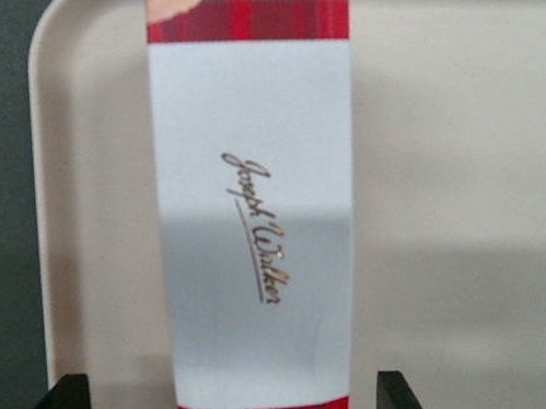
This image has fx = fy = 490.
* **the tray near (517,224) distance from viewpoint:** 186 millimeters
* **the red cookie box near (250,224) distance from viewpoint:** 97 millimeters
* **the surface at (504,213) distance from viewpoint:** 185 millimeters
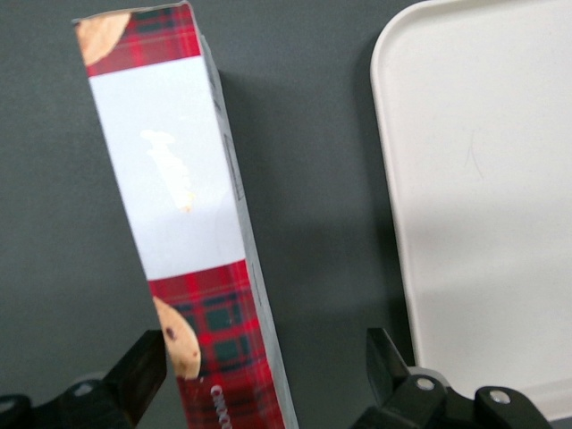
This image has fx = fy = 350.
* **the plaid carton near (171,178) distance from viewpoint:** 119 millimeters
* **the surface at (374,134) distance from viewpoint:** 206 millimeters
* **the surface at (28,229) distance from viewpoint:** 202 millimeters
